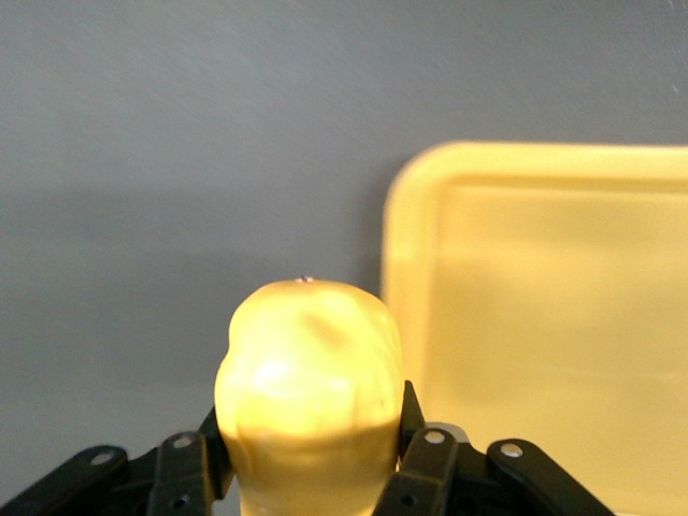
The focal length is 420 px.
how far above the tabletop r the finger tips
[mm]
103
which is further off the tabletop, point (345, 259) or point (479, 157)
point (479, 157)
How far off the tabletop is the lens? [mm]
237
